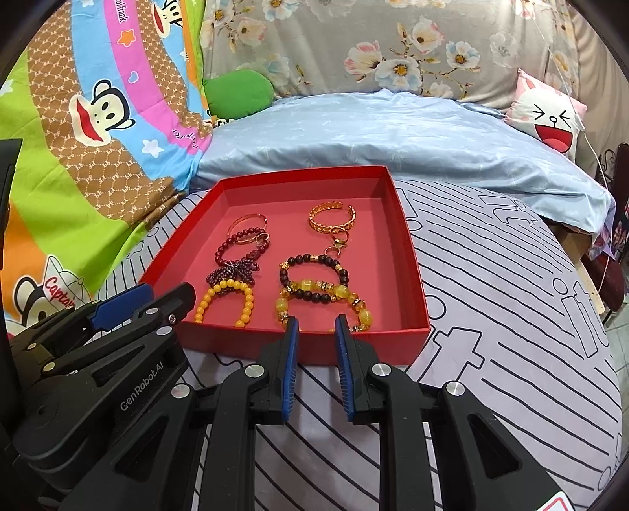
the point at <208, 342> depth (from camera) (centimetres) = 16
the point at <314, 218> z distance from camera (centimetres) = 30
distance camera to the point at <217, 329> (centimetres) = 14
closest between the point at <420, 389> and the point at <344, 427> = point at <420, 389>
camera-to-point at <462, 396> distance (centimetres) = 6
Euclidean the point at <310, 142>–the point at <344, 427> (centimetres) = 47
